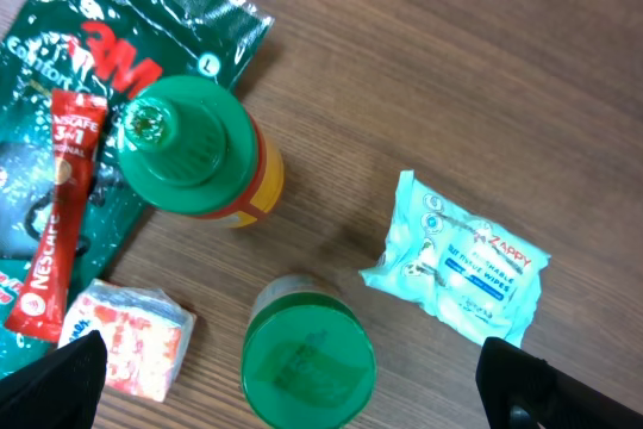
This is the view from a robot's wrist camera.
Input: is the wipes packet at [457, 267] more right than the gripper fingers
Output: Yes
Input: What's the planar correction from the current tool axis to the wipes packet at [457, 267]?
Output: Right by 10.3cm and down by 6.0cm
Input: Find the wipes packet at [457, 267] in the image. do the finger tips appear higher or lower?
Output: Lower
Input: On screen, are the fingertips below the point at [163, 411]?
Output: No
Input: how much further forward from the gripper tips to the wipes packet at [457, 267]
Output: 13.4cm
